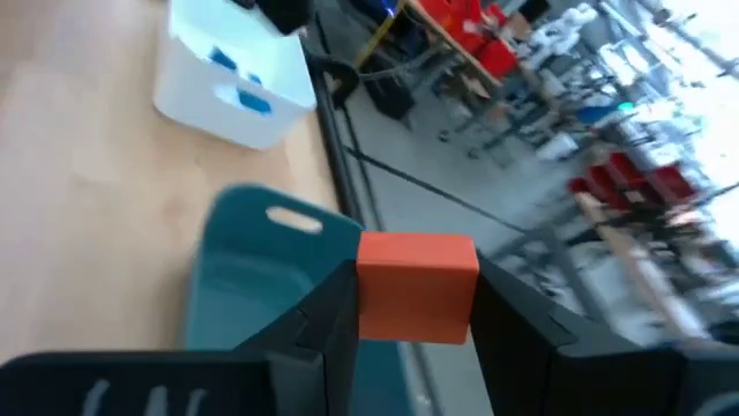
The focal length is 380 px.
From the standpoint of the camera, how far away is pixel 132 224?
0.27m

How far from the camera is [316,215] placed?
0.30 metres

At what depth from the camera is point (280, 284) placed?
32.3 cm

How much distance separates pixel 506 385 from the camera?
75 millimetres

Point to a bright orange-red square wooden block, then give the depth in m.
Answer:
[417,287], 0.093 m

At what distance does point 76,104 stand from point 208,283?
176mm

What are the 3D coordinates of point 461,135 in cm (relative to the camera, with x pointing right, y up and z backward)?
(98.2, 80.6, -399.9)

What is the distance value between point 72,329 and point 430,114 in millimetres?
3811

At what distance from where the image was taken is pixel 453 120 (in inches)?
159.40

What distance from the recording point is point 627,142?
164.67 inches

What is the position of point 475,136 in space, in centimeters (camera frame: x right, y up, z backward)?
(117.9, 82.8, -416.8)

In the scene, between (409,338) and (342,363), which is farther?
(409,338)

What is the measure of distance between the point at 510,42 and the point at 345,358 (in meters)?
3.60

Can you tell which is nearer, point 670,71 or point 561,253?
point 561,253

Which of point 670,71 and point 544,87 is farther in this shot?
point 670,71

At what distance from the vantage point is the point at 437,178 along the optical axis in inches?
118.08

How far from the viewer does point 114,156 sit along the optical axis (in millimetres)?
287

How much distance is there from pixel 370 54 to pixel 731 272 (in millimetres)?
3046
